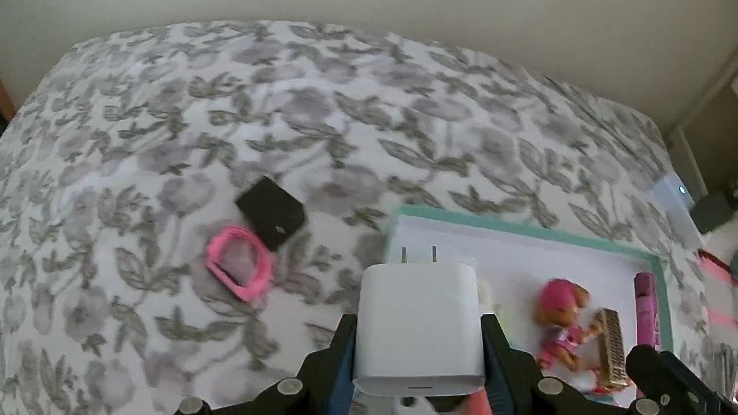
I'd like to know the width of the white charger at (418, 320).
approximately 0.041 m
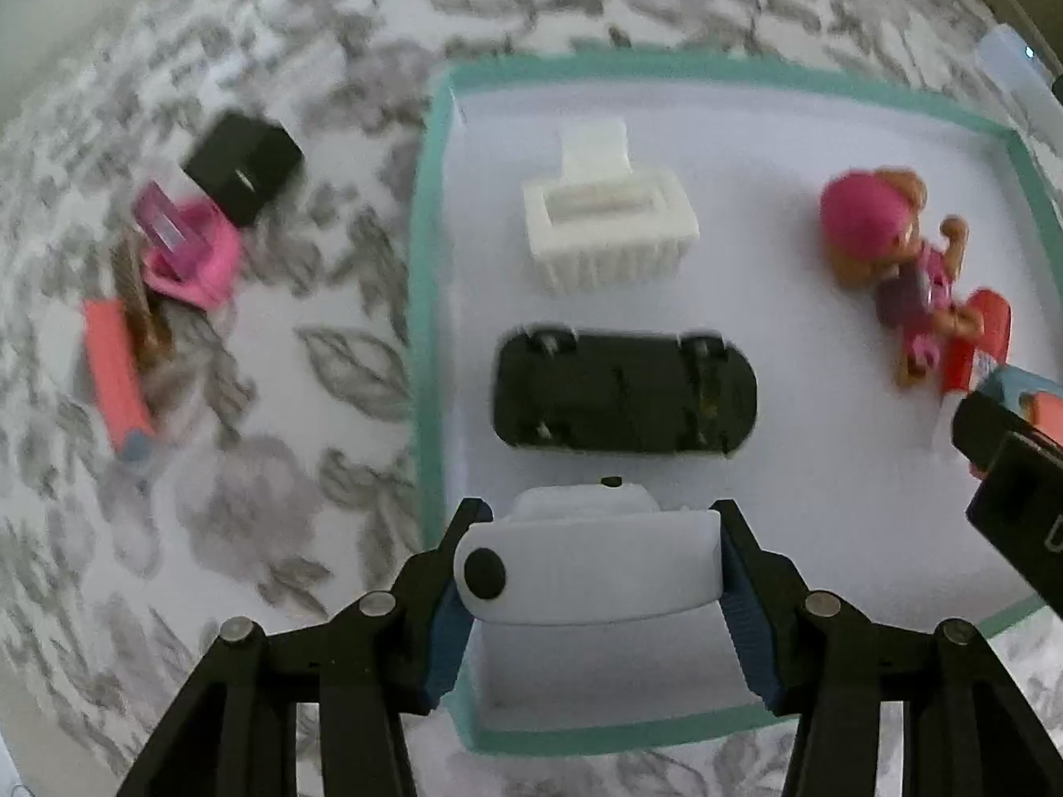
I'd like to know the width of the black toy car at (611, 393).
approximately 0.033 m
